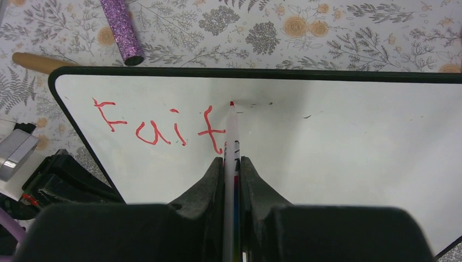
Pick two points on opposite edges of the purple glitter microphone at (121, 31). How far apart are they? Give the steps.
Actual size ~ 3.6 cm
Edges: (113, 34), (132, 27)
Apparent size = sqrt((132 - 113)**2 + (34 - 27)**2) = 20 px
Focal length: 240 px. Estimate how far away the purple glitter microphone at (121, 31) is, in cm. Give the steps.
Distance from the camera = focal length * actual size / apparent size = 240 * 3.6 / 20 = 43.2 cm
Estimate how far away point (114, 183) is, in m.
0.29
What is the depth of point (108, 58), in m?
0.45
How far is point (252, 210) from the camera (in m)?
0.07
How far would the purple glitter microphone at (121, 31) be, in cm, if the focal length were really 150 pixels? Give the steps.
Distance from the camera = focal length * actual size / apparent size = 150 * 3.6 / 20 = 27.0 cm
